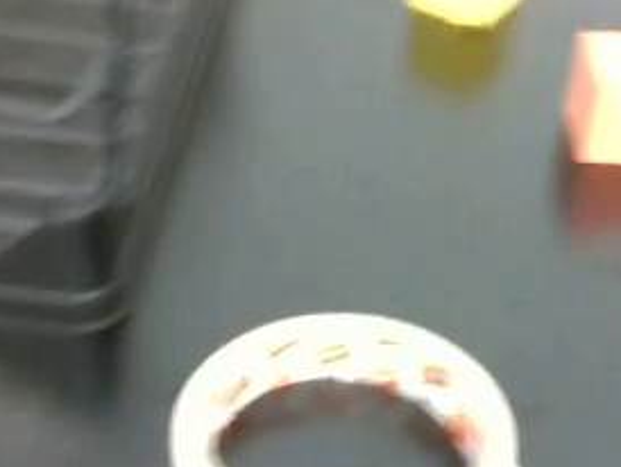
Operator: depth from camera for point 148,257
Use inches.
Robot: 19.2 inches
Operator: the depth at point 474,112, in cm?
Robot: 58.2 centimetres
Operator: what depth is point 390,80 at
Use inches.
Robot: 23.4 inches
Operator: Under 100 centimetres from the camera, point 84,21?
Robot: yes
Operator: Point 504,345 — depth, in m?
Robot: 0.472 metres
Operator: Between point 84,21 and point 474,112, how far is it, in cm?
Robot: 16.6 centimetres
